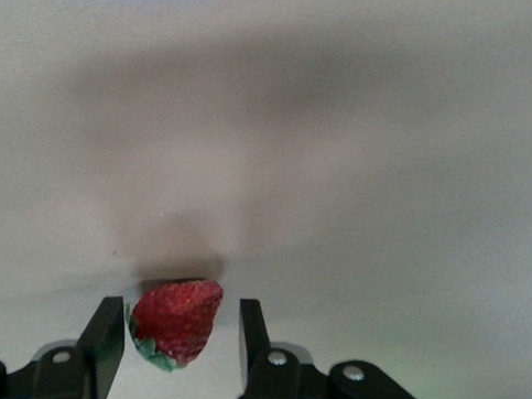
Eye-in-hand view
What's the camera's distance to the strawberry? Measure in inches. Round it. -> 6 in
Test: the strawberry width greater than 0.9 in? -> yes
